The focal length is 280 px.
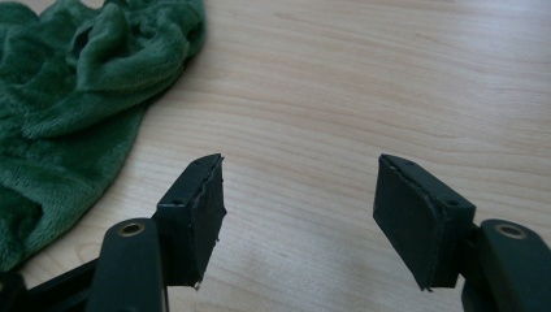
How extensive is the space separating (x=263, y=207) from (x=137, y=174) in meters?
0.075

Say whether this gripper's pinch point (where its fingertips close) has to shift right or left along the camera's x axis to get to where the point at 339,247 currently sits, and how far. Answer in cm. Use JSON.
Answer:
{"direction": "right", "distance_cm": 2.0}

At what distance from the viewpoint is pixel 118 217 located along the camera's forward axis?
144 mm

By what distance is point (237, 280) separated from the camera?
12.3 centimetres

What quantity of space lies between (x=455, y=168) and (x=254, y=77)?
0.136m

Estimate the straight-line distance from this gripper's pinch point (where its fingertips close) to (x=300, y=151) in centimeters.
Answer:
4.9

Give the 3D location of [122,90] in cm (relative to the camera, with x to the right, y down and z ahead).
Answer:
(-9.1, -3.9, 16.7)

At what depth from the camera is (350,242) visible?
129 mm

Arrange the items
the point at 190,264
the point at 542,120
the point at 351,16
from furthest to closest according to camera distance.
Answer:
the point at 351,16, the point at 542,120, the point at 190,264

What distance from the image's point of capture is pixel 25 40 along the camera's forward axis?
193 millimetres

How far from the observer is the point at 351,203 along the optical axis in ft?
0.459

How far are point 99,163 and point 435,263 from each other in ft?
0.542

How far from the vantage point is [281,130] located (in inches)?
6.68

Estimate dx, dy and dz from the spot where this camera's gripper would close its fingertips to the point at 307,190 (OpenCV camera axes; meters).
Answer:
(0.008, 0.011, 0.033)

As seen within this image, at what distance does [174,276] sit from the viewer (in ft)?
0.234

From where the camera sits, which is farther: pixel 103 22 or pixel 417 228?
pixel 103 22

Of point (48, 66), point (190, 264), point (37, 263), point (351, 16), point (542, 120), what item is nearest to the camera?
point (190, 264)

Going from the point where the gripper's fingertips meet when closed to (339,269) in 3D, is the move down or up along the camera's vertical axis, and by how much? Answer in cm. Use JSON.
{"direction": "down", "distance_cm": 4.3}

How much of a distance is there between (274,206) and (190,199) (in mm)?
76

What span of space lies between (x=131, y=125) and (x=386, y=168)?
153mm

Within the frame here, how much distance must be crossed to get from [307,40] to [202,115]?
0.336 ft

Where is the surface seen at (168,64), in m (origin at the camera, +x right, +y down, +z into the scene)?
(-0.065, -0.056, 0.173)

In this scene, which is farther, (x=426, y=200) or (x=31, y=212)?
(x=31, y=212)

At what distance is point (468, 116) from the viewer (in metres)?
0.166

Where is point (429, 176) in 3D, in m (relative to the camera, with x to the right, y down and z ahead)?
(0.045, 0.006, 0.081)

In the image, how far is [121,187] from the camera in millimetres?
155

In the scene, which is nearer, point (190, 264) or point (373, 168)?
point (190, 264)
